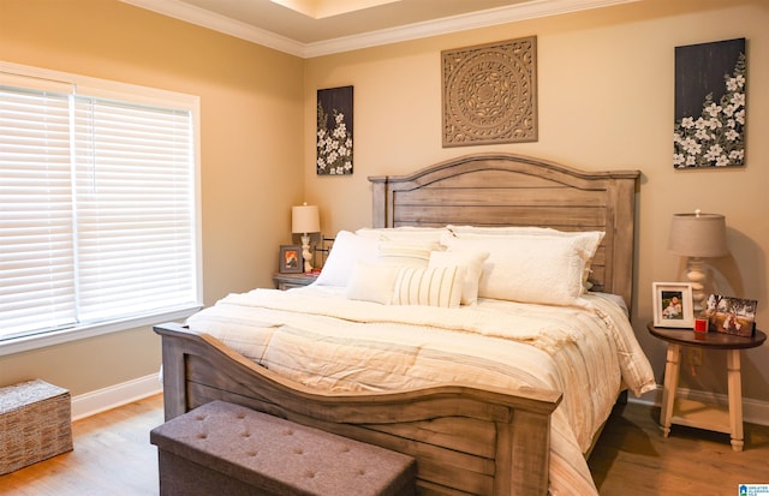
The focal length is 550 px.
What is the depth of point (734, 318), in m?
2.918
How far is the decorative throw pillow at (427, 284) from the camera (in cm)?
285.5
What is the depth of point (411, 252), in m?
3.281
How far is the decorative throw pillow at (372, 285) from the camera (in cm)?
300.8
